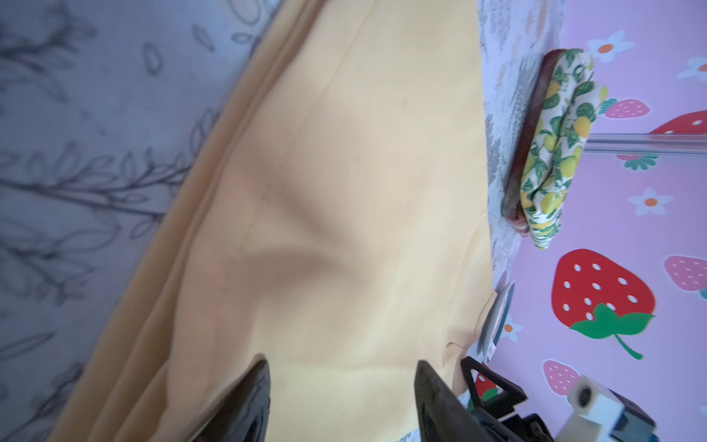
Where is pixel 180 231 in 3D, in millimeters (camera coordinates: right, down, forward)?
(-43, 0, 65)

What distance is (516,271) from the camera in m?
0.671

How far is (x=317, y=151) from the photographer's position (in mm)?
85

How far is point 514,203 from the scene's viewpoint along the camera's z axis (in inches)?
13.20

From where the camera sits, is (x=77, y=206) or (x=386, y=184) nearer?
(x=77, y=206)

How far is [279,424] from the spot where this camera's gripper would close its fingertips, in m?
0.042

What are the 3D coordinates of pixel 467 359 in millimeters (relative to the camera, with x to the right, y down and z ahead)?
(163, 157, 324)

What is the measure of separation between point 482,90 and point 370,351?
184mm

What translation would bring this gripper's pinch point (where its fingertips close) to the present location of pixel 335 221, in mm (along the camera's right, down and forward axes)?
(-3, -55, 5)

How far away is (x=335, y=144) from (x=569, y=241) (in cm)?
78.3

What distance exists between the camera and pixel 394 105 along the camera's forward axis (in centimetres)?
10.5

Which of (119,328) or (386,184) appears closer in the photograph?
(119,328)

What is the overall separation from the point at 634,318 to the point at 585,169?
0.340 meters

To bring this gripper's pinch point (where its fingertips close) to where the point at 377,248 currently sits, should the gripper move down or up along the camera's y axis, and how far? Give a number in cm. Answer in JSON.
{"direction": "up", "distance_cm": 4.3}

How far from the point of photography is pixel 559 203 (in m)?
0.294

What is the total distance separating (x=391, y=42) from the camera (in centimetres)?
9.5

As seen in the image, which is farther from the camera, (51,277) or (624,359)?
(624,359)

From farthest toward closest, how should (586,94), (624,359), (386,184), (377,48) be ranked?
(624,359) → (586,94) → (386,184) → (377,48)

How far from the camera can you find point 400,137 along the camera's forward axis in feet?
0.372

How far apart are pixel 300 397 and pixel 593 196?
82.8cm

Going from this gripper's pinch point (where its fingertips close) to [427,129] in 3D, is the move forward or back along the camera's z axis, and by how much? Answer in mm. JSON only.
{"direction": "forward", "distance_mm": 33}

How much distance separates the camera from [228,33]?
0.063 m

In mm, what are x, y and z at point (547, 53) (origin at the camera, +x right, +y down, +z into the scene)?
(267, -218, 323)

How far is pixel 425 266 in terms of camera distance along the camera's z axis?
0.550 feet

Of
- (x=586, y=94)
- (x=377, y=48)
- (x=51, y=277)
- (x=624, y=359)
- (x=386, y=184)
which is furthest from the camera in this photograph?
(x=624, y=359)

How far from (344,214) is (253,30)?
6.2 cm
